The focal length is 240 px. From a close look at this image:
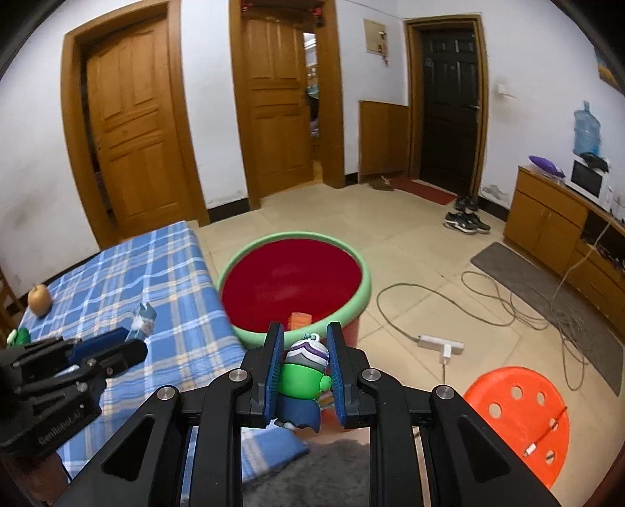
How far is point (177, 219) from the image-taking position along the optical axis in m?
1.867

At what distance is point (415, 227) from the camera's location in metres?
1.562

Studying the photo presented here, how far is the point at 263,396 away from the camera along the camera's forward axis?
67 millimetres

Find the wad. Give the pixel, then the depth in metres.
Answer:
[138,322], 0.145 metres

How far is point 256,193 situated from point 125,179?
1.185 m

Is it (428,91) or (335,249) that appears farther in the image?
(428,91)

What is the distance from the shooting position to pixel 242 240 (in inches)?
61.58

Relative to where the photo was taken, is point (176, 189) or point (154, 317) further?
point (176, 189)

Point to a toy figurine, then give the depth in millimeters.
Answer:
(303, 380), 94 millimeters

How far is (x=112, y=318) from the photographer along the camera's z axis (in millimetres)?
275

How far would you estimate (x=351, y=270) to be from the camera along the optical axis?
0.400 meters

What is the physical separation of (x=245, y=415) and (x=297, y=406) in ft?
0.108

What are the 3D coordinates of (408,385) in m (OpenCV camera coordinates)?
(0.343, 0.399, 0.691)

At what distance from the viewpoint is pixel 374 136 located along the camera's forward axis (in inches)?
83.85

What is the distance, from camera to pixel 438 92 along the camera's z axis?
70.50 inches

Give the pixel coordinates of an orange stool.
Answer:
(516,410)

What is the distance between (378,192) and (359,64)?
1.324m

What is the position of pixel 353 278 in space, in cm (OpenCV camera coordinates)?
(7.7, 1.9, 39.5)

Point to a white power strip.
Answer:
(440, 343)

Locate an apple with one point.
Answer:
(39, 299)

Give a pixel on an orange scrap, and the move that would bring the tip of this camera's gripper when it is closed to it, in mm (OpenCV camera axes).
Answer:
(300, 319), offset (-16, 79, 395)

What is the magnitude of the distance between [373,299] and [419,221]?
3.072ft

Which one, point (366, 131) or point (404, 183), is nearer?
point (366, 131)
